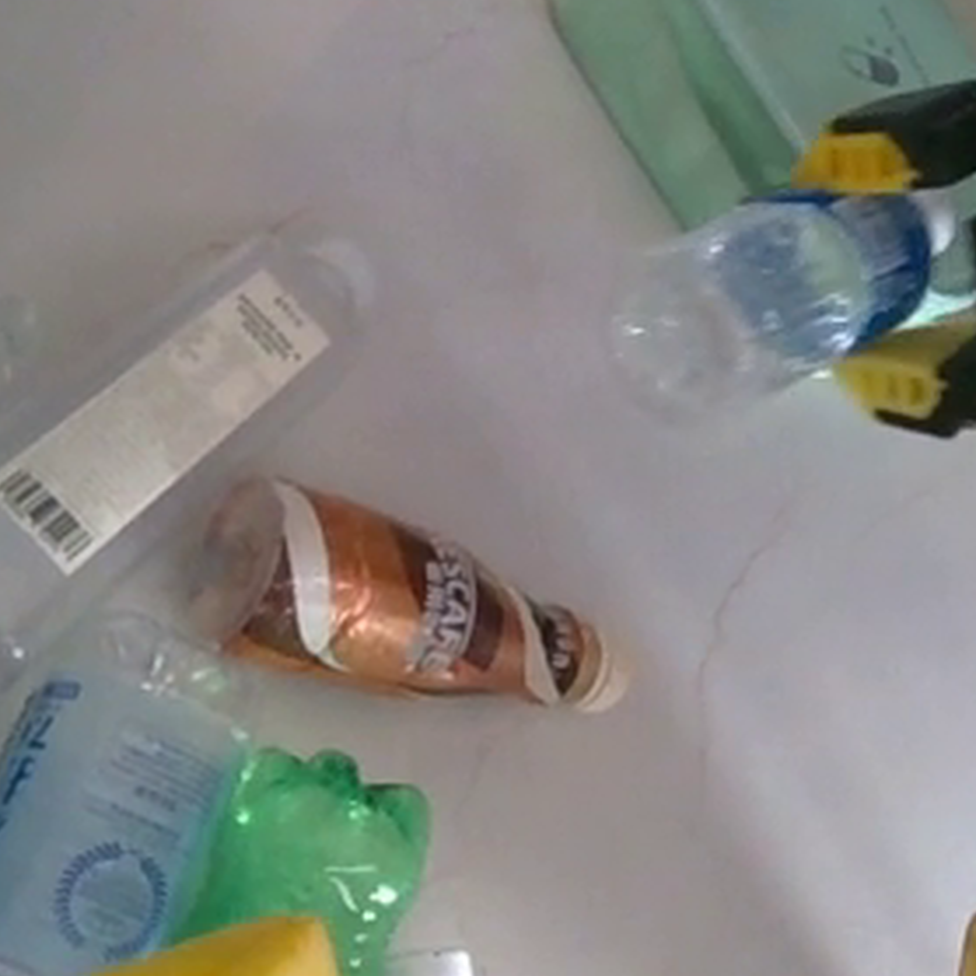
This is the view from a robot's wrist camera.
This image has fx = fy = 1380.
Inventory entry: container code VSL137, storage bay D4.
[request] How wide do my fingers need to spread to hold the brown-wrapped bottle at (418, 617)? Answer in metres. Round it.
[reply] Roughly 0.05 m
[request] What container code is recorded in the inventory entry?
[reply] VSL137
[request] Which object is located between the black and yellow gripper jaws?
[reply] A clear bottle with a blue label
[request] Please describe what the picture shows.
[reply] Several empty plastic bottles and containers lie on a pale surface, with black and yellow gripper jaws around a clear bottle at the right.
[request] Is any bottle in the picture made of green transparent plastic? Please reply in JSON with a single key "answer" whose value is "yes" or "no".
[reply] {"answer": "yes"}
